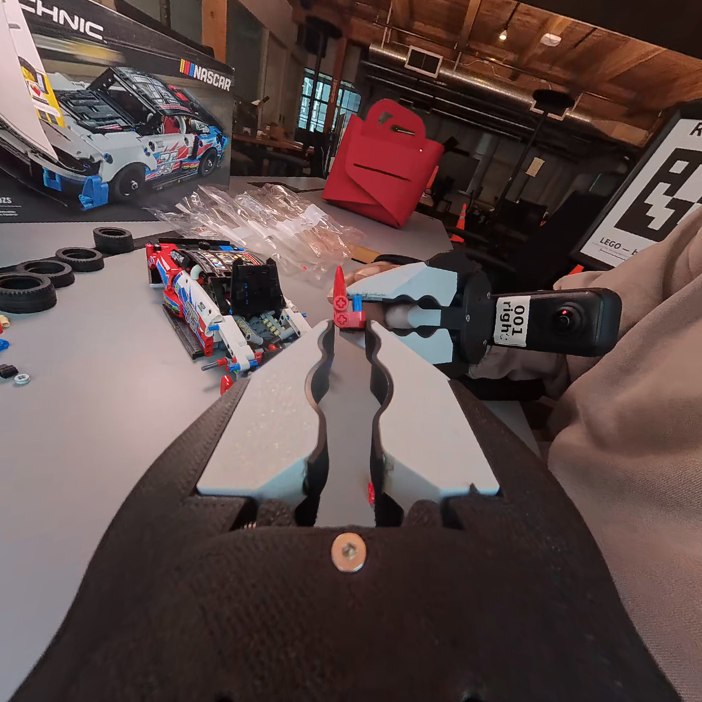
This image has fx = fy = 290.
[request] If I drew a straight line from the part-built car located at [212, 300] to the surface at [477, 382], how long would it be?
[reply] Roughly 309 mm.
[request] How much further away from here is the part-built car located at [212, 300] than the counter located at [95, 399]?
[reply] Roughly 70 mm.
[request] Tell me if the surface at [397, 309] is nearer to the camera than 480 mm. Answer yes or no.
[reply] Yes.
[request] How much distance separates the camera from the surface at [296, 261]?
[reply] Roughly 511 mm.
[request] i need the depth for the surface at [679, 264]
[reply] Roughly 269 mm.
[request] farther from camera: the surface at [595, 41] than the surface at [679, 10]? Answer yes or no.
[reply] Yes.
